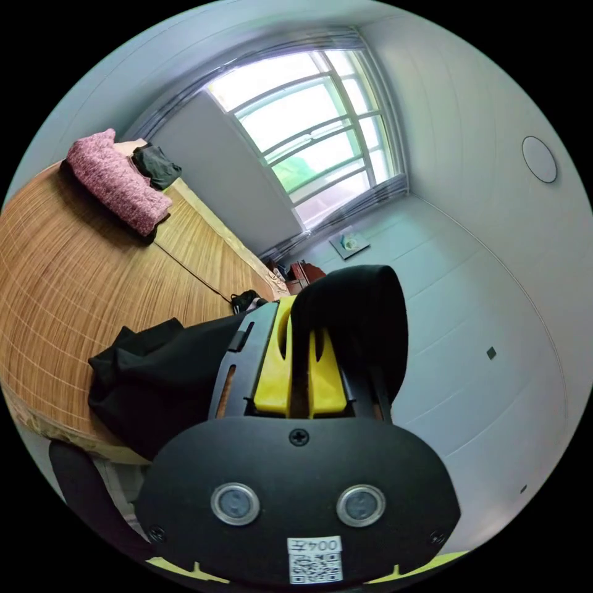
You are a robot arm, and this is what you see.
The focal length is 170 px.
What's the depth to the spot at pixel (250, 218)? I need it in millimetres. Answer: About 2233mm
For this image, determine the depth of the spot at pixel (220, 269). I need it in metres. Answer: About 1.060m
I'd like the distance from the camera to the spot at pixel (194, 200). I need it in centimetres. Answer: About 113.5cm
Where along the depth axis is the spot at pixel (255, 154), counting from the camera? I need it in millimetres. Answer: About 1589mm
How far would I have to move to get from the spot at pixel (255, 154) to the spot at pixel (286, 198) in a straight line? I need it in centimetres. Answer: About 75.7cm
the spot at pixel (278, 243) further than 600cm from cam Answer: No
